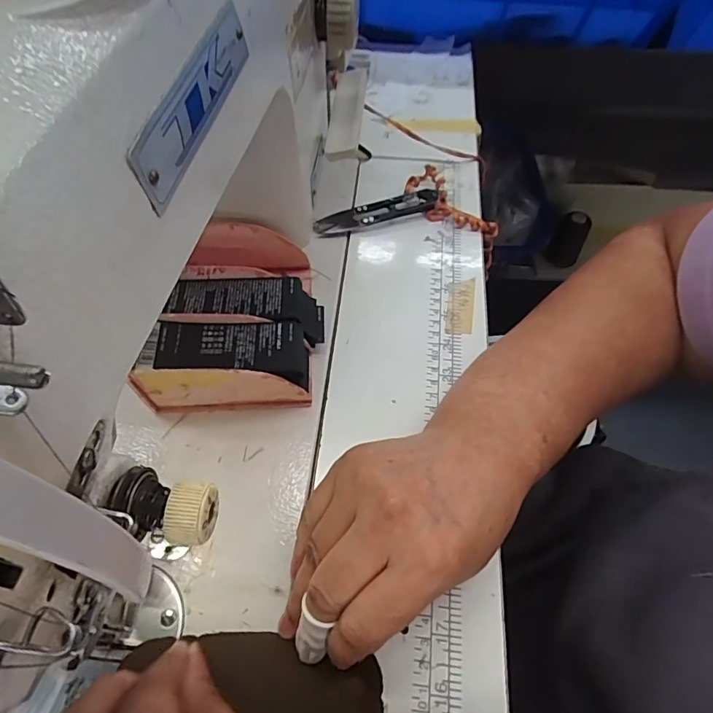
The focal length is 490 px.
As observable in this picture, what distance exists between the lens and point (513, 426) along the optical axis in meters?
0.255

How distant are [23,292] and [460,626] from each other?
24.0 cm

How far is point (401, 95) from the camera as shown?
1.708ft

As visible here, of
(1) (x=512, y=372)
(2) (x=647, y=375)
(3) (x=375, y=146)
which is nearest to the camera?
(1) (x=512, y=372)

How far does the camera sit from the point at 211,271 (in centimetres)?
31.7

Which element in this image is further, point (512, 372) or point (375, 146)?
point (375, 146)

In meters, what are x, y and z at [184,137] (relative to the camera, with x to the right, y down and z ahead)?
(-0.058, -0.074, 0.165)

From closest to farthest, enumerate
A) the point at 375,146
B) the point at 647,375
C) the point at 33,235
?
the point at 33,235 < the point at 647,375 < the point at 375,146

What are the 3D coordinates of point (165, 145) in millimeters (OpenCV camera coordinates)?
(-61, -67, 156)

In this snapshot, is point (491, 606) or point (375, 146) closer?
point (491, 606)

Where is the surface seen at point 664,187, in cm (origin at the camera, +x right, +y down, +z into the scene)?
(68.9, -37.8, 109.6)

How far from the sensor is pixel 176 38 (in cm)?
16.4

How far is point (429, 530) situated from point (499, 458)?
0.064 meters

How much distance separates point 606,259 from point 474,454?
0.178 m

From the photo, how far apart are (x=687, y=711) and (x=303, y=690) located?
163 mm

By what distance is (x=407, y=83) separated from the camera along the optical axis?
0.528m

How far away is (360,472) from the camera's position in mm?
221

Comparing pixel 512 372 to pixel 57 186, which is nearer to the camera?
pixel 57 186

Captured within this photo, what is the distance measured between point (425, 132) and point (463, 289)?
0.681 feet

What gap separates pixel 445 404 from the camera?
0.274 m

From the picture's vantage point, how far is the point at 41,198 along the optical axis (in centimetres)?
11.3

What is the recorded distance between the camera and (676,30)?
538mm

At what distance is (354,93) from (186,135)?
11.02 inches
